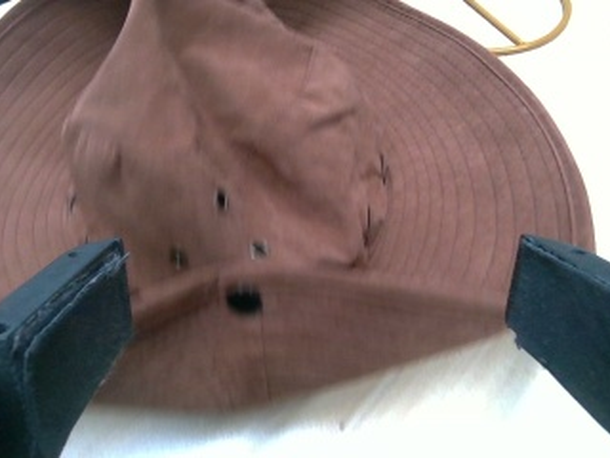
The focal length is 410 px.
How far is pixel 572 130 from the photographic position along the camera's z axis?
0.884ft

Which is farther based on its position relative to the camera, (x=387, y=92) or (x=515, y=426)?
(x=387, y=92)

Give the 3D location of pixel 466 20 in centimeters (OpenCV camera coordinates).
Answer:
(13.0, -17.0, 34.4)

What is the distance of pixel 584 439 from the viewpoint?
6.74 inches

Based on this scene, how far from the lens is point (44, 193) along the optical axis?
0.245 meters

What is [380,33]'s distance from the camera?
11.67 inches

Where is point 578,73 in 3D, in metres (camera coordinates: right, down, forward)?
(0.190, -0.108, 0.301)

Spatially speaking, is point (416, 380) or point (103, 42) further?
point (103, 42)

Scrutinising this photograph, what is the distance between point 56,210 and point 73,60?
0.114m

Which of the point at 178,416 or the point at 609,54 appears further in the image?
the point at 609,54

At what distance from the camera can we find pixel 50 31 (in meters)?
0.265

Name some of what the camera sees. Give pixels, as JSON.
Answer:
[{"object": "brim", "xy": [281, 334]}]

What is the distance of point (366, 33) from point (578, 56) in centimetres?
15.4

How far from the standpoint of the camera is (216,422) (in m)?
0.173

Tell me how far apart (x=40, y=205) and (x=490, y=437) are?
266 mm

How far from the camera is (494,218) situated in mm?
217

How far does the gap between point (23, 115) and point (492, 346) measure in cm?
31.1

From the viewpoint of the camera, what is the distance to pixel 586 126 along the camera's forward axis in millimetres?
271
